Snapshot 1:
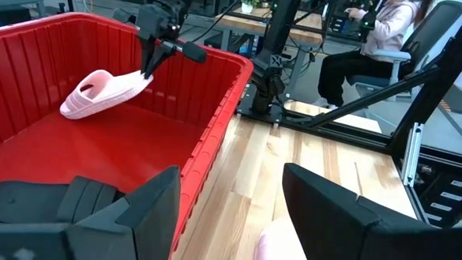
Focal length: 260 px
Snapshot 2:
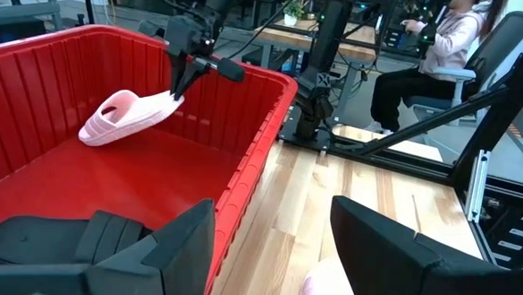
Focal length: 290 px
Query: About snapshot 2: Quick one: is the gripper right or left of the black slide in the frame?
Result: right
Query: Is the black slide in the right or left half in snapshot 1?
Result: left
